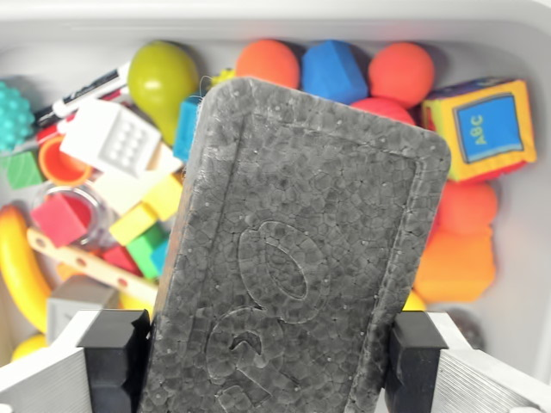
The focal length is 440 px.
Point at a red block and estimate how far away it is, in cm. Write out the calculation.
Position in the image: (62, 217)
Endpoints: (47, 197), (79, 237)
Apparent size = √((79 - 47)² + (237 - 197)²) = 51 px
Real size ≈ 5.2 cm
Distance = focal length × real size / apparent size = 440 × 5.2 / 51 = 44.9 cm
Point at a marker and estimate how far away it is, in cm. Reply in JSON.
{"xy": [114, 81], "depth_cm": 43.5}
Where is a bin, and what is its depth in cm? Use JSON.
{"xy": [58, 43], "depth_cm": 43.5}
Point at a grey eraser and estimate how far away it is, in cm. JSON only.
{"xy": [311, 197], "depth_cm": 9.9}
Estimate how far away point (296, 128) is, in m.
0.095
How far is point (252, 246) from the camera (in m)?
0.099
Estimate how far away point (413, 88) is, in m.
0.396
